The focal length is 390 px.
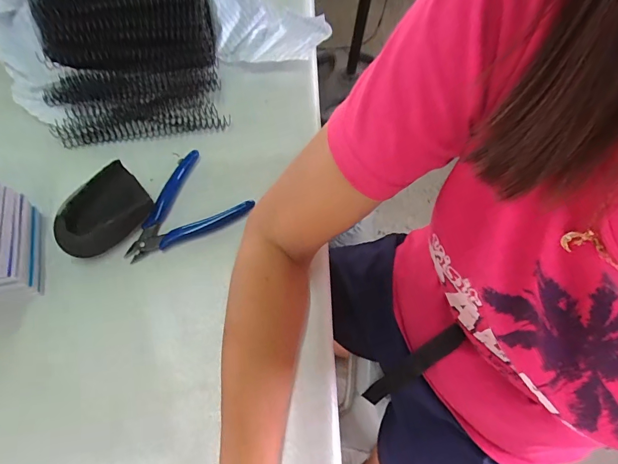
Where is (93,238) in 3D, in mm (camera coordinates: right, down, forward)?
(-193, 6, 347)

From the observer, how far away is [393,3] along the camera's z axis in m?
1.119

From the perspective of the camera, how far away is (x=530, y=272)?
0.243 meters

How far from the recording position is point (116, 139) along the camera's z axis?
409 millimetres

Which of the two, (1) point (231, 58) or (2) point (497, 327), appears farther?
(1) point (231, 58)

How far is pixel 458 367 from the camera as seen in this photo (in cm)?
41.3

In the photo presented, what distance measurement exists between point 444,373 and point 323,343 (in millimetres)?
176

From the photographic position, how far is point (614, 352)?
8.97 inches

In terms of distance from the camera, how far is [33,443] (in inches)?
11.79

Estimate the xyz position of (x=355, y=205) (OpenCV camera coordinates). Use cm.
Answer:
(3.3, -1.9, 27.2)

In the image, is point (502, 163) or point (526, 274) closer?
point (502, 163)

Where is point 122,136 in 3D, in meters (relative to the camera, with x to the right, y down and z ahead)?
(-0.198, -0.101, 0.410)

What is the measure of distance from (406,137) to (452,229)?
0.095 meters

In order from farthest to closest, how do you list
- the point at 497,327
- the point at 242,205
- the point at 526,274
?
the point at 242,205 → the point at 497,327 → the point at 526,274

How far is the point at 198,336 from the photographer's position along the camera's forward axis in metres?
0.341

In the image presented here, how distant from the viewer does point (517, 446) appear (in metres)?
0.419

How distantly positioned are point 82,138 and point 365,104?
0.319 metres

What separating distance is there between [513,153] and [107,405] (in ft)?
1.123

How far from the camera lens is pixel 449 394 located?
17.42 inches

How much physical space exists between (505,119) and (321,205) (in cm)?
12.9

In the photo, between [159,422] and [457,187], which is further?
[159,422]

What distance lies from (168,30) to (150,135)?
0.110m

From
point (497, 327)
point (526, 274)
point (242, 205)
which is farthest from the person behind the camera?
point (242, 205)
